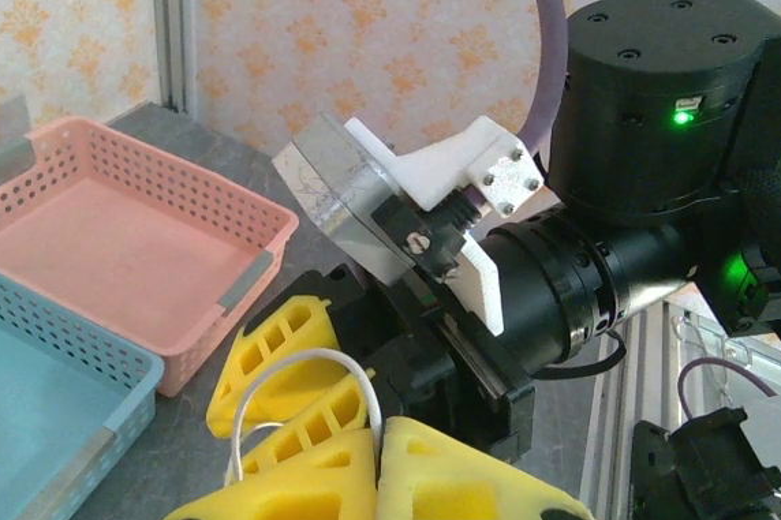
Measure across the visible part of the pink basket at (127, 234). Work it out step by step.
Physical size ≈ 29.1 cm
Opposite edges: (9, 148), (242, 313)
Size in the image = √((242 − 9)² + (313 − 148)²) = 286 px
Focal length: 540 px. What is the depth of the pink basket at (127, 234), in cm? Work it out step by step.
Depth = focal length × physical size / size in the image = 540 × 29.1 / 286 = 54.9 cm
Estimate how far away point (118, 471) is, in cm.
42.3
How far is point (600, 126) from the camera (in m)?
0.17
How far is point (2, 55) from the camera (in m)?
0.56
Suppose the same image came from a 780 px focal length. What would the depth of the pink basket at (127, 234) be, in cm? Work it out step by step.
Depth = focal length × physical size / size in the image = 780 × 29.1 / 286 = 79.4 cm
